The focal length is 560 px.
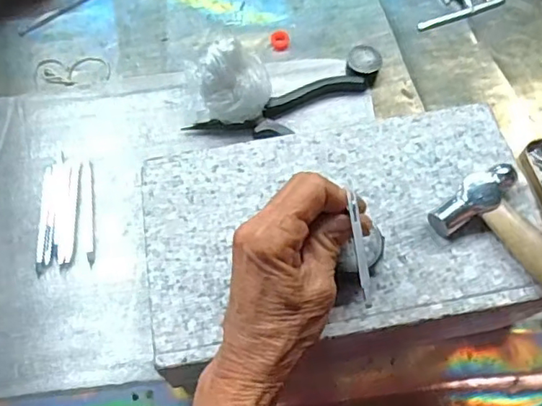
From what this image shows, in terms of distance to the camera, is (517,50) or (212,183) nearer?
(212,183)

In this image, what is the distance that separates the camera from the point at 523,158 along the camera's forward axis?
44.8cm

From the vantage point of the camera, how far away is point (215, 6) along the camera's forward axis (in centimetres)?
54.8

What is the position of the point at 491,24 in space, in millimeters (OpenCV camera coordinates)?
(207, -168, 524)

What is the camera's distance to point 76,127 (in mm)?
485

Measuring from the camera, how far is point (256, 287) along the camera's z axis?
0.887 ft

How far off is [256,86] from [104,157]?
141 mm

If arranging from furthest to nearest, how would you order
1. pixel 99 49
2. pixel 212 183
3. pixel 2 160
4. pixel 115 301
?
pixel 99 49 → pixel 2 160 → pixel 115 301 → pixel 212 183

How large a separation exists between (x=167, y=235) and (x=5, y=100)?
25.6cm

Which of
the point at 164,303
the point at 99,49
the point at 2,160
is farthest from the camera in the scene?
the point at 99,49

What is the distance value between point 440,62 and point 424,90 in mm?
39

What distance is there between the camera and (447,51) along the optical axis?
1.678ft

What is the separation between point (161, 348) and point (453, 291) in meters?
0.17

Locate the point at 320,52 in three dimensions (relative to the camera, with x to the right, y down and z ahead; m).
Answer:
(0.046, -0.139, 0.516)

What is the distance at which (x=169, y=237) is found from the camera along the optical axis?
0.35 m

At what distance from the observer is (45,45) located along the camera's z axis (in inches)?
21.03

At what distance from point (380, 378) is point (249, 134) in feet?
0.72

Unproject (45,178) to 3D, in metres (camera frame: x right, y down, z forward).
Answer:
(-0.187, -0.020, 0.461)

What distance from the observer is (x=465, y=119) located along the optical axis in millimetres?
384

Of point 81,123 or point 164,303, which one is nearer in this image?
point 164,303

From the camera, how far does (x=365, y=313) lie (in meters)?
0.33

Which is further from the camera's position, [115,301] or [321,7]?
[321,7]

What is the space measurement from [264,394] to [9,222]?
0.924ft
